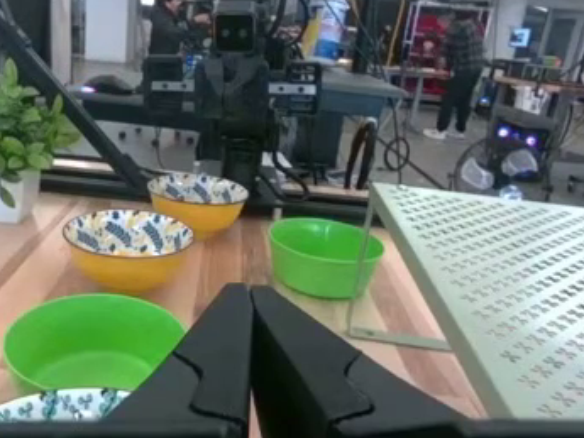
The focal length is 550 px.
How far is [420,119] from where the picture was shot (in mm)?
4337

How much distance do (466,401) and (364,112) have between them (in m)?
0.982

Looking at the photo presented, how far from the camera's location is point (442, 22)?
4120mm

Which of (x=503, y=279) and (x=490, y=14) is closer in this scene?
(x=503, y=279)

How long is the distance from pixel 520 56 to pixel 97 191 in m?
4.113

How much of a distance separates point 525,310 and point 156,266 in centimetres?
28.9

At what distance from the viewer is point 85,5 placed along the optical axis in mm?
3507

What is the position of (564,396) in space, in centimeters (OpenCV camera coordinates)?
(9.0, 6.0, 20.4)

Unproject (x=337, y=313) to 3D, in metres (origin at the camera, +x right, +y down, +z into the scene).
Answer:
(0.040, 0.087, 0.525)

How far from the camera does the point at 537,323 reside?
0.258 metres

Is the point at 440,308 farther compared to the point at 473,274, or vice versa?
the point at 473,274

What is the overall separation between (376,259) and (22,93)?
0.413 m

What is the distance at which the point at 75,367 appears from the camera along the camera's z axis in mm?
375

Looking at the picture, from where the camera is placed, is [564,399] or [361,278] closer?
[564,399]

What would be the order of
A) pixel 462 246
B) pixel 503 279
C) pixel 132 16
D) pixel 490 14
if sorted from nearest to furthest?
pixel 503 279
pixel 462 246
pixel 132 16
pixel 490 14

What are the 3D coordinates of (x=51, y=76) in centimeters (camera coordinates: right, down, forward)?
(-31.9, -19.0, 69.1)

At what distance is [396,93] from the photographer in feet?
4.358

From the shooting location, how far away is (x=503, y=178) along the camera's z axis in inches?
151.97

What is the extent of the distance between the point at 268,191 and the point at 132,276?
347 millimetres

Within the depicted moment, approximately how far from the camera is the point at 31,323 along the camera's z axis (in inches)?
13.84

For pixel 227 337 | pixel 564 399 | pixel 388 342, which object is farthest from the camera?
pixel 388 342

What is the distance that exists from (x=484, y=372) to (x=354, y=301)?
1.067 feet

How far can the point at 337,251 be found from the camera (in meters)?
0.635
